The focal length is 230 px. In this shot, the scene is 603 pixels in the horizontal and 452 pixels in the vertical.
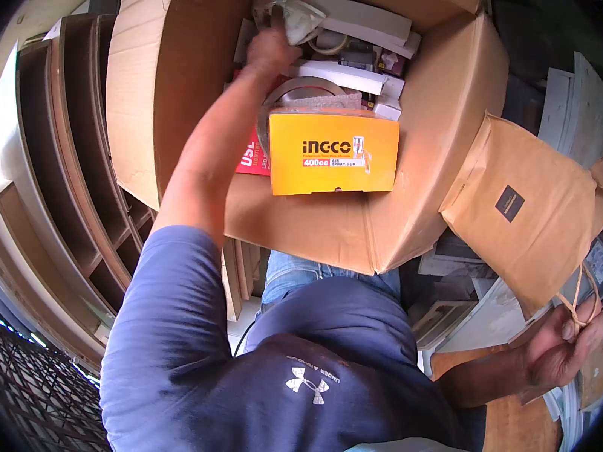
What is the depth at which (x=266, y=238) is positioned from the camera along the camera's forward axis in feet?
1.19

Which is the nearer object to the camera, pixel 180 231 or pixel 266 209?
pixel 180 231

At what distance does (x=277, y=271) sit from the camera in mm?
540

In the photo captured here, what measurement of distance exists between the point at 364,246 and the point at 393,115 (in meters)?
0.28

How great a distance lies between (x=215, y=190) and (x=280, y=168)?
121mm

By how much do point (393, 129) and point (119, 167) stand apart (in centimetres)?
52.1

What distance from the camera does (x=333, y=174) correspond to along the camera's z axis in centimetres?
36.1

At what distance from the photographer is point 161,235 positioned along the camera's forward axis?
17.8 cm

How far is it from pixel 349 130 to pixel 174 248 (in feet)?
0.96

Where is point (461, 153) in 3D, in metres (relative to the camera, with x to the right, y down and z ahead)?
(0.215, -0.096, 0.244)

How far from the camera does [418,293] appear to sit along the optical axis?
160.0cm

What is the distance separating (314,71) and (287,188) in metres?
0.26

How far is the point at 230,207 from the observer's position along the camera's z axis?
15.98 inches

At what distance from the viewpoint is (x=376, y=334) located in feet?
0.93

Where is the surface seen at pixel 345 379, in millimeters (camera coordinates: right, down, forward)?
(43, 148, 185)

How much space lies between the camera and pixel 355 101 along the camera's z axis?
0.40 meters

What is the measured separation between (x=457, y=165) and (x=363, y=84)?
231 mm

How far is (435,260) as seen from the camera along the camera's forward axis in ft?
2.84

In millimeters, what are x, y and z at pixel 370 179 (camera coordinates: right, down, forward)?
(117, -79, 376)
